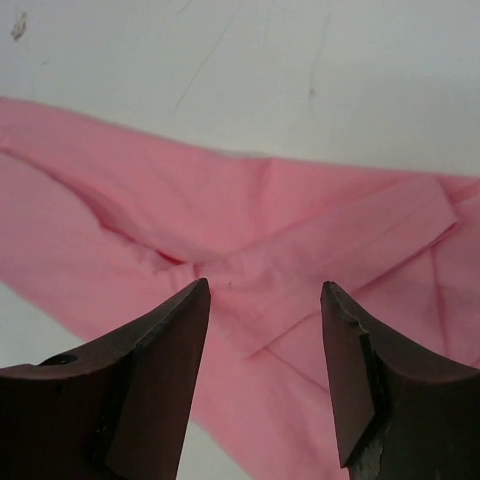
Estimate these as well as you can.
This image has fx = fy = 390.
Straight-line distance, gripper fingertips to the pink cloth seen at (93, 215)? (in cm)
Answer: 26.2 cm
